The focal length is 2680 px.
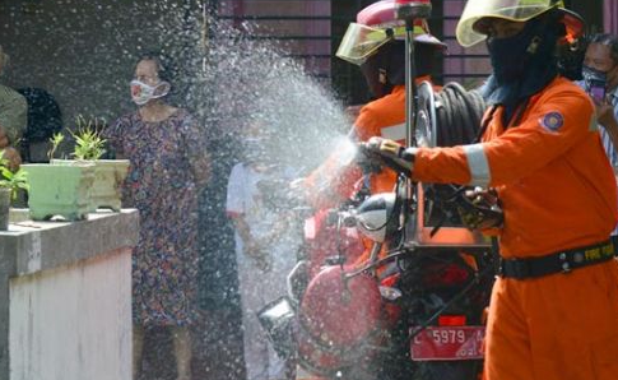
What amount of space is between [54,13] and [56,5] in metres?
0.08

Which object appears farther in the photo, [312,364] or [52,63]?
[52,63]

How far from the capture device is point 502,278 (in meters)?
8.29

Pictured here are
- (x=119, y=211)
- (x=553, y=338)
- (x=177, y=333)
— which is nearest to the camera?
(x=553, y=338)

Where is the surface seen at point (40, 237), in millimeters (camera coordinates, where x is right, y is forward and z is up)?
(-831, 8282, -148)

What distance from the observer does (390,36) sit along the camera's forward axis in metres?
9.98

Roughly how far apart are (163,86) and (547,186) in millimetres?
5587

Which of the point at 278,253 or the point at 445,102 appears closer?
the point at 445,102

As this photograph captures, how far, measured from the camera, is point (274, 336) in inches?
389

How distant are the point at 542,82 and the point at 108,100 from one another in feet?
38.0

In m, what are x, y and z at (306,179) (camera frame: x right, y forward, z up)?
(-0.01, 10.06, 0.04)

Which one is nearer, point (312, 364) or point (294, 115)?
point (312, 364)

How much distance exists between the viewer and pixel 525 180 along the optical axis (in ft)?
26.8

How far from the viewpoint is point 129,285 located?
1006 centimetres

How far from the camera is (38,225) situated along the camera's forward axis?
344 inches

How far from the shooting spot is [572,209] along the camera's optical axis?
8.15 m

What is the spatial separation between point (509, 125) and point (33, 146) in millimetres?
6538

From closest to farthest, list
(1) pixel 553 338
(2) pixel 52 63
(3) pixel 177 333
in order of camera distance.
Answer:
(1) pixel 553 338 < (3) pixel 177 333 < (2) pixel 52 63

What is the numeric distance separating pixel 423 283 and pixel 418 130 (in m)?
0.53

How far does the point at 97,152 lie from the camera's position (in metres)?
9.80

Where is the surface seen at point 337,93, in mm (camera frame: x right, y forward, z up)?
(162, 15461, 555)

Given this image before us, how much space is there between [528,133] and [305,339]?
68.0 inches

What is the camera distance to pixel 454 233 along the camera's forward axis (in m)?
9.05
